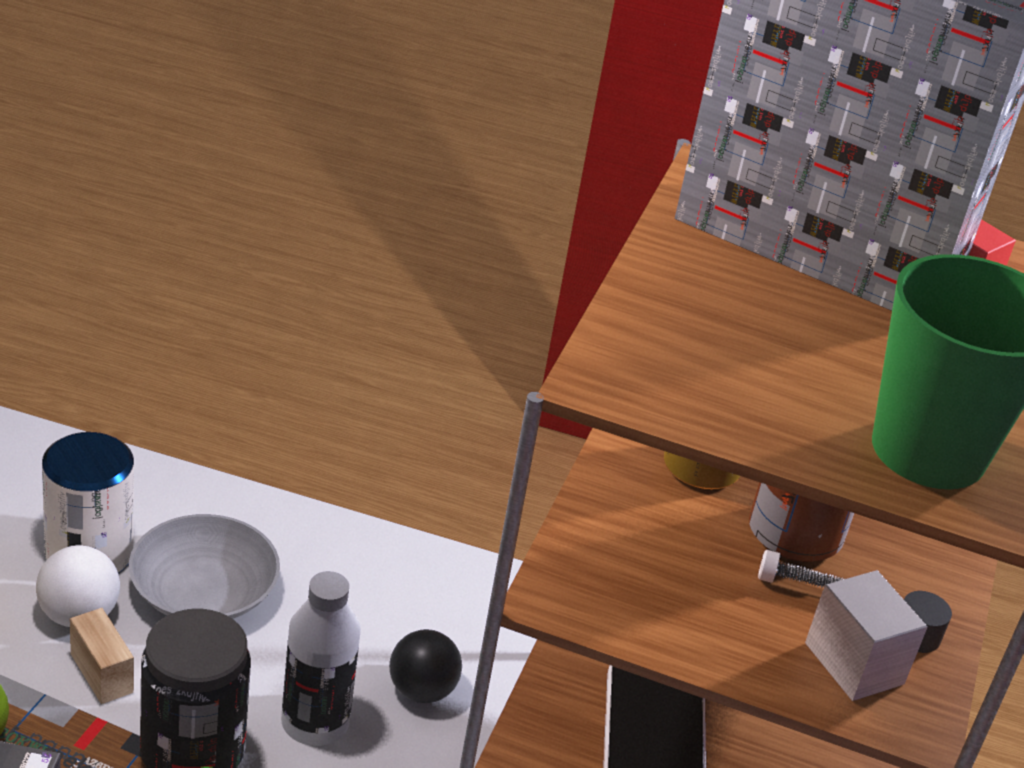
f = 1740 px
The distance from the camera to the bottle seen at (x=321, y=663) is 4 feet.
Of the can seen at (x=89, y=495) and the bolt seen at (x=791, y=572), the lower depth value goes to the bolt.
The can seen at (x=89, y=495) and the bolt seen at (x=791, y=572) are 2 feet apart.
